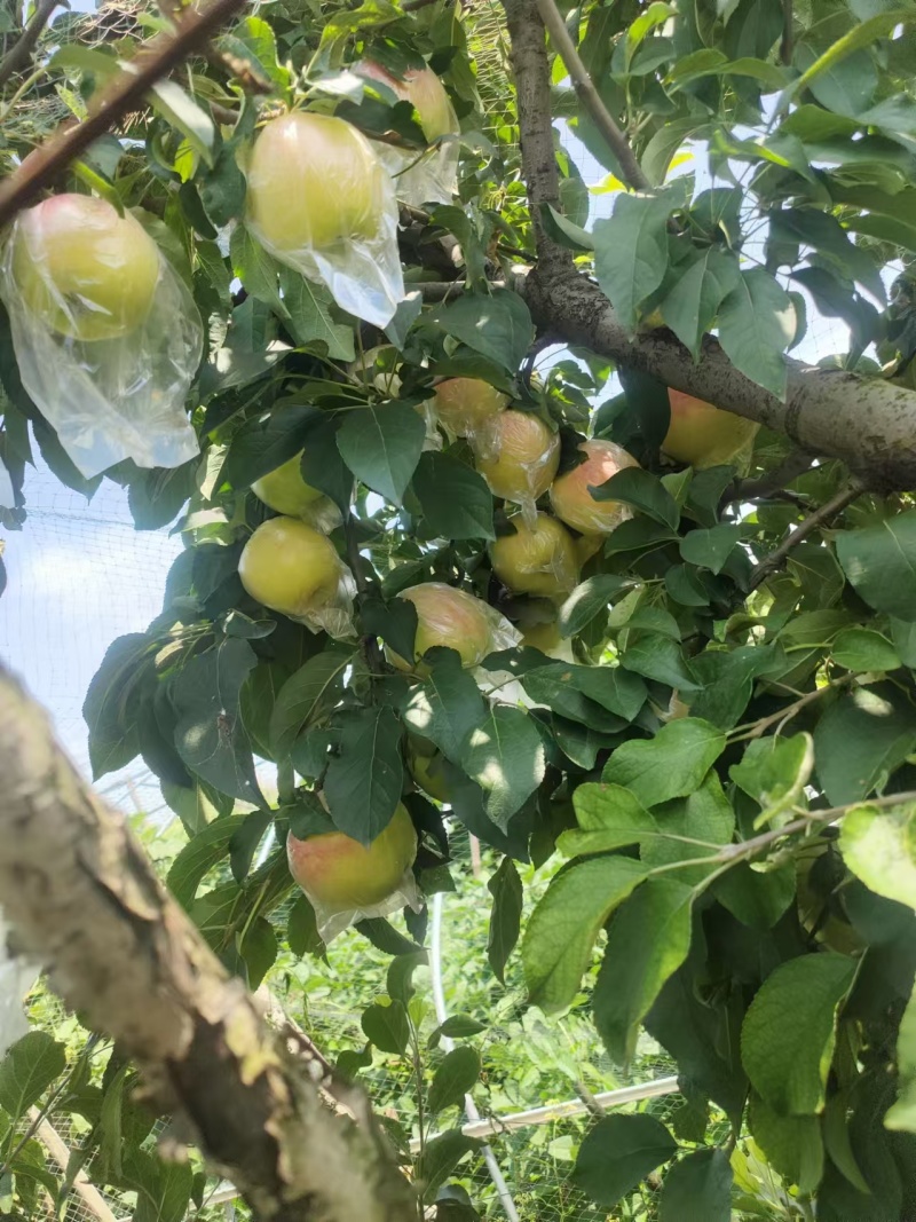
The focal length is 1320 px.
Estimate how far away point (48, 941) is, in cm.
38.8
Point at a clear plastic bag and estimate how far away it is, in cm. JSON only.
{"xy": [329, 212], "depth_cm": 73.1}
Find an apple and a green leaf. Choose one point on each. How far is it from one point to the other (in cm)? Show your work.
Apple: at (85, 267), depth ≈ 71.1 cm
Green leaf: at (640, 960), depth ≈ 57.4 cm
Gap across the image ≈ 43.7 cm
Depth gap = 71.1 - 57.4 = 13.7 cm
Total distance = sqrt(gap across the image^2 + depth gap^2) = sqrt(43.7^2 + 13.7^2) = 45.8 cm
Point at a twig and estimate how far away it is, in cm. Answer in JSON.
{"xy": [805, 530], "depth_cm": 83.5}
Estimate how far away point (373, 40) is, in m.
0.849
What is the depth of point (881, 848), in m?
0.535
